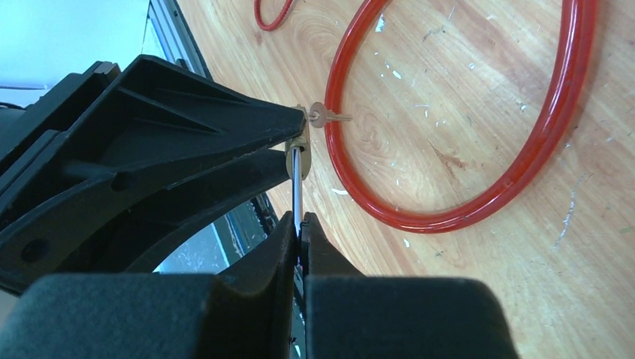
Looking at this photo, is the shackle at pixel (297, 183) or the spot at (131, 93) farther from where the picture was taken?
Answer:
The shackle at pixel (297, 183)
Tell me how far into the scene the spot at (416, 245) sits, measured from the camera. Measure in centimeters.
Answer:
23.9 centimeters
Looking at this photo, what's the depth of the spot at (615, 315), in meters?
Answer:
0.159 meters
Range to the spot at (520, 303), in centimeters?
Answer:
19.0 centimeters
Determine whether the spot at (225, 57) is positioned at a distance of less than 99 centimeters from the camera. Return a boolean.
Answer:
True
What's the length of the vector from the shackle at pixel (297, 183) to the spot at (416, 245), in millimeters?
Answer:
122 millimeters
